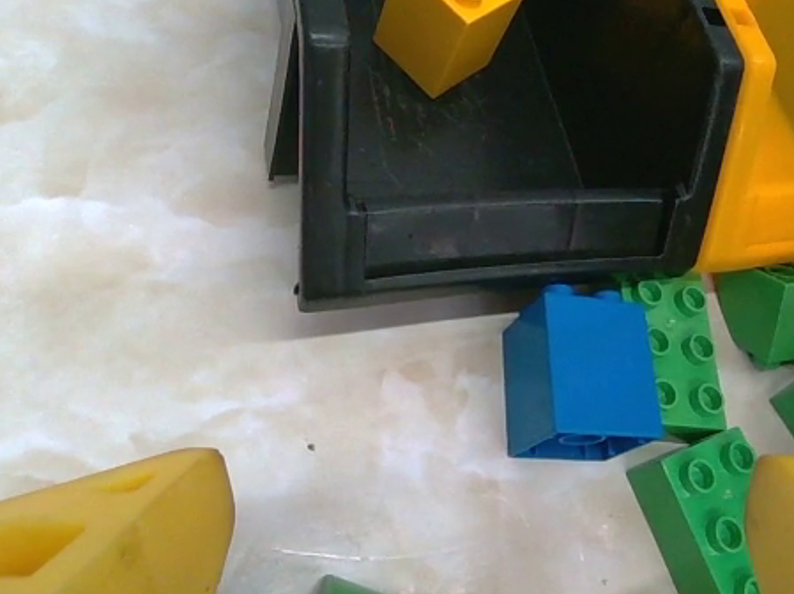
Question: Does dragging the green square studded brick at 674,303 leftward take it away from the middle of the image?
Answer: no

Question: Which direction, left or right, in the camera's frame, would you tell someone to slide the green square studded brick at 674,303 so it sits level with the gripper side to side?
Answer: left

